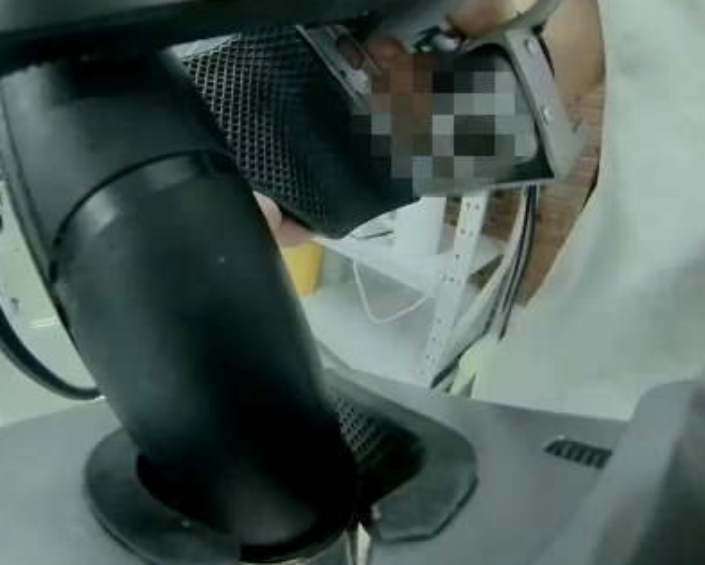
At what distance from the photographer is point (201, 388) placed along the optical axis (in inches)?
1.88

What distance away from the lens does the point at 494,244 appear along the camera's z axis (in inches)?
43.41

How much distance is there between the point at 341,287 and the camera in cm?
142.2

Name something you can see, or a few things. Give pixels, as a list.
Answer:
- tube [185,318]

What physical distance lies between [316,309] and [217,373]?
1.233m

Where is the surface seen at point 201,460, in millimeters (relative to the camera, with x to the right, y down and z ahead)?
(-31, 42, 51)

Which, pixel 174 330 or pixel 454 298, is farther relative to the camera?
pixel 454 298

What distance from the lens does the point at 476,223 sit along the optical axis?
620 mm

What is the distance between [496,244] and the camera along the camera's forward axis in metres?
1.107

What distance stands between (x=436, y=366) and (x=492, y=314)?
0.664 m

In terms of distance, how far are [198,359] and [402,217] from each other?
0.856m

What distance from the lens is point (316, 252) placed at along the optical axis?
1.251 meters

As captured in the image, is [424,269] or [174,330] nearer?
[174,330]

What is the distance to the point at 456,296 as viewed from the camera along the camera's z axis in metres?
0.698

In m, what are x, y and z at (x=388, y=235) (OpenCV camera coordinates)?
(0.125, -0.156, 0.939)

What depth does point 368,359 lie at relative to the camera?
42.90 inches

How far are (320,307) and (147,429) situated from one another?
1.239 metres
